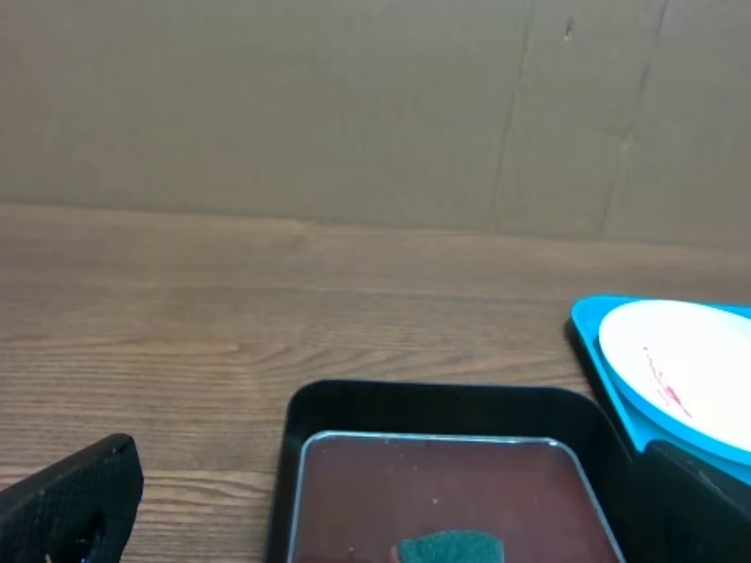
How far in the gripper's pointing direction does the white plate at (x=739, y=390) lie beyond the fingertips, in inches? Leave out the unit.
9.6

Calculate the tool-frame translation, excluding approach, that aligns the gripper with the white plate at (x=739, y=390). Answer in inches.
10.7 right, 6.9 down

